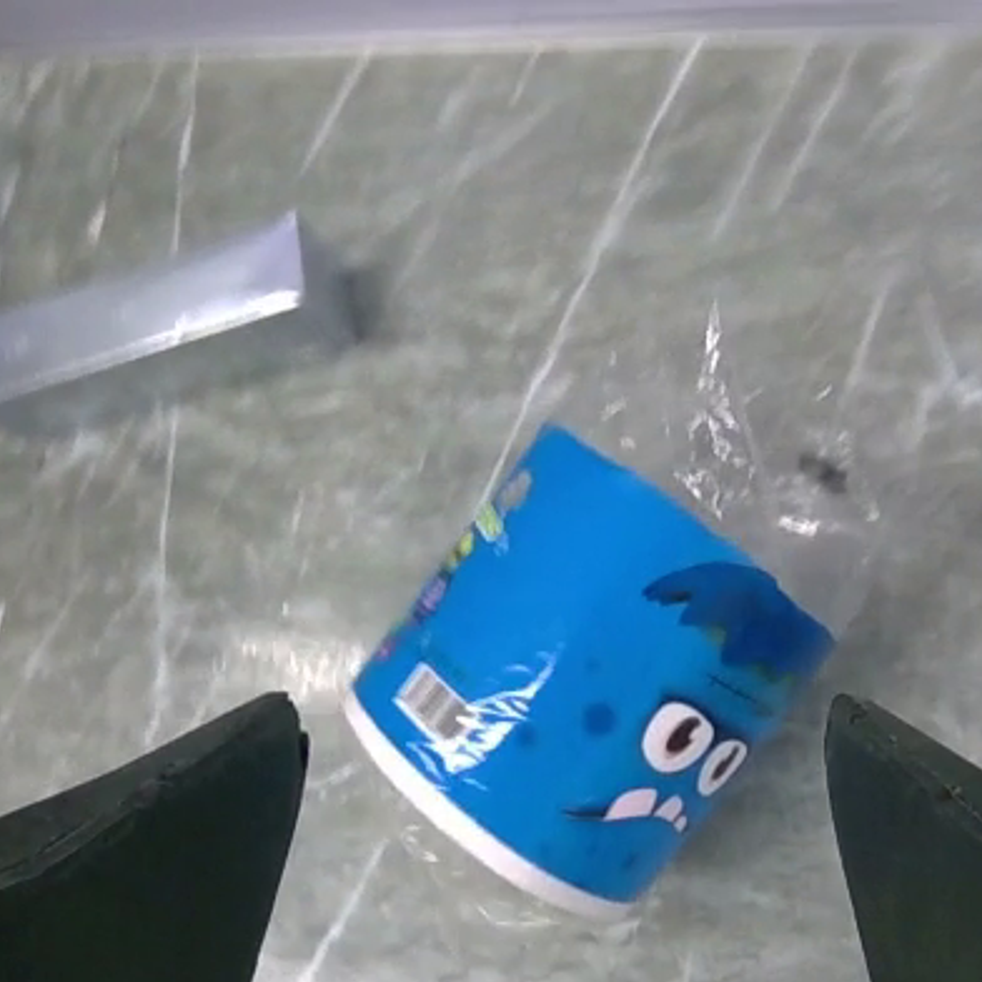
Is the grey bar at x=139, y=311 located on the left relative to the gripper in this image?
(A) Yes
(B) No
A
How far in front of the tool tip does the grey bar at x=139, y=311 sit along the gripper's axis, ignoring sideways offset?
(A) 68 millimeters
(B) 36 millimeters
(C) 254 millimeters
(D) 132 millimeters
C
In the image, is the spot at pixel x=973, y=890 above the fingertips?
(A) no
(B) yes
A
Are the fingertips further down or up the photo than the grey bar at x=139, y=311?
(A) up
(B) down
B
